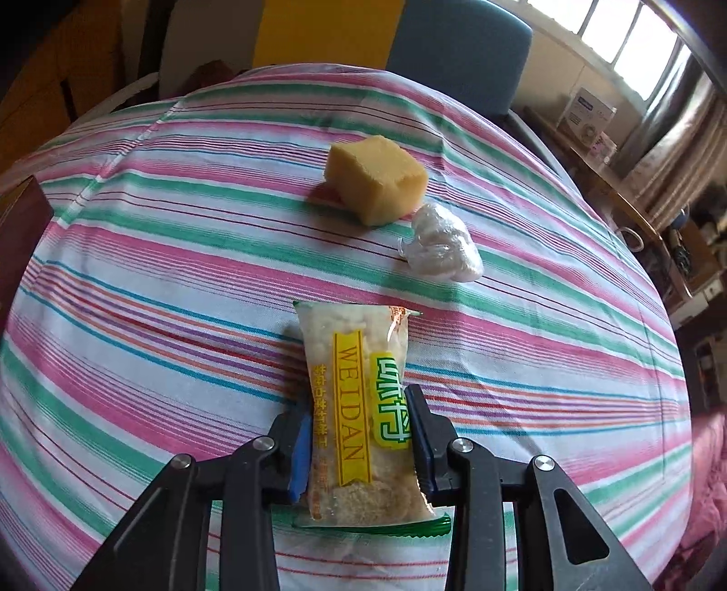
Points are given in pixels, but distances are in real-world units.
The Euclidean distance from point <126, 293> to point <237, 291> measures 7.4 centimetres.
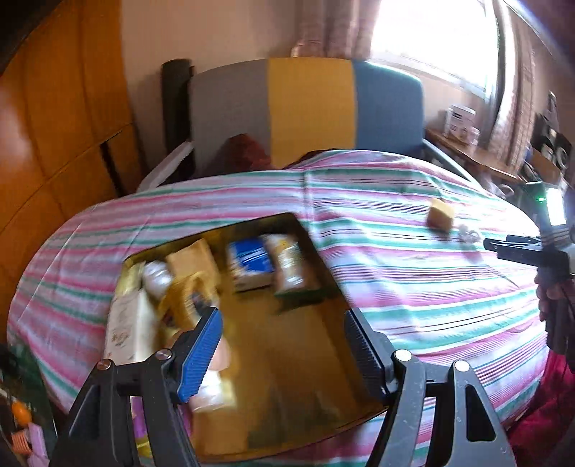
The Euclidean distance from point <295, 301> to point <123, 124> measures 139.0 centimetres.
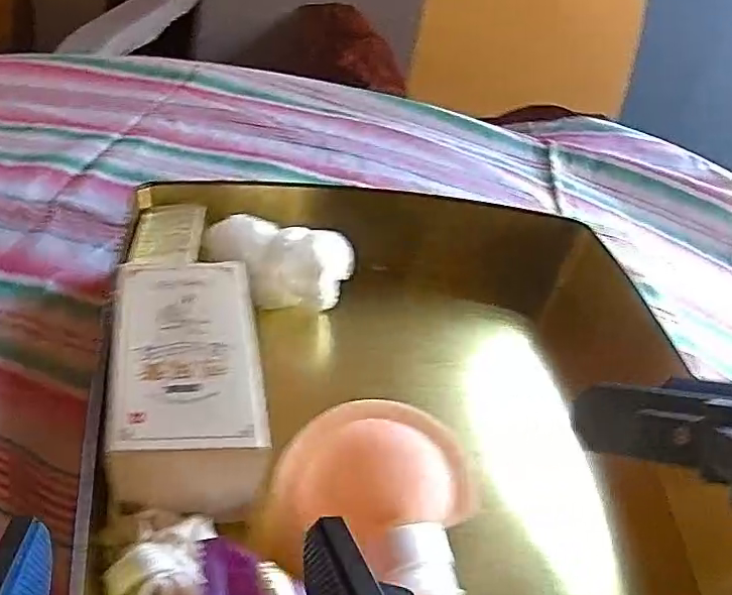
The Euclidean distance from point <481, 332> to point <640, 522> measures 13.8 centimetres.
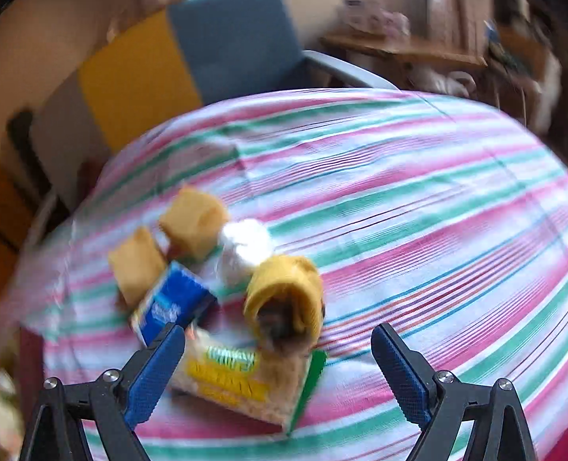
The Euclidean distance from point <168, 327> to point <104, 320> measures 19.0 centimetres.
